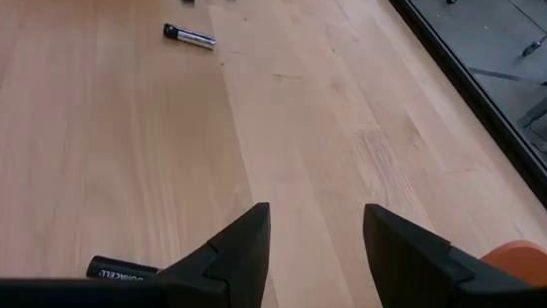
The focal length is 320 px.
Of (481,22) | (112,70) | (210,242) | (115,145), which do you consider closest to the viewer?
(210,242)

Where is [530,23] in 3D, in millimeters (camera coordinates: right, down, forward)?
(2768, -1406, 3282)

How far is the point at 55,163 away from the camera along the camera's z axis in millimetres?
174

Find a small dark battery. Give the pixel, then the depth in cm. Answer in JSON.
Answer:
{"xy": [122, 268], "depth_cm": 14.9}

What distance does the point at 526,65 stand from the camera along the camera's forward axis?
8.482 ft

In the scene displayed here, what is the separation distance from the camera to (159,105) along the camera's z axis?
220mm

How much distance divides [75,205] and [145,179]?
36 millimetres

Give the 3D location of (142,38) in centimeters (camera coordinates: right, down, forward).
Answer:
(-10.1, -9.0, 25.5)

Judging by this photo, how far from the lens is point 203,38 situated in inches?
10.59

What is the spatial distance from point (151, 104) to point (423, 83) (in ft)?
0.951

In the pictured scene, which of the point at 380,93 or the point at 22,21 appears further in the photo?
the point at 380,93

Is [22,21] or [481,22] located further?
[481,22]

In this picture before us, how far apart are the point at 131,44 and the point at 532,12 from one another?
439.9 centimetres

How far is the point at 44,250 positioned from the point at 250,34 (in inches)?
9.25

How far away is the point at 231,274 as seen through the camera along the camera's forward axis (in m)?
0.061

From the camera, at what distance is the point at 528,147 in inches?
12.08

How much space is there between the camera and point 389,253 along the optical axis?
0.083 meters

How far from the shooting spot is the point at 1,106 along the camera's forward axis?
18.5 centimetres
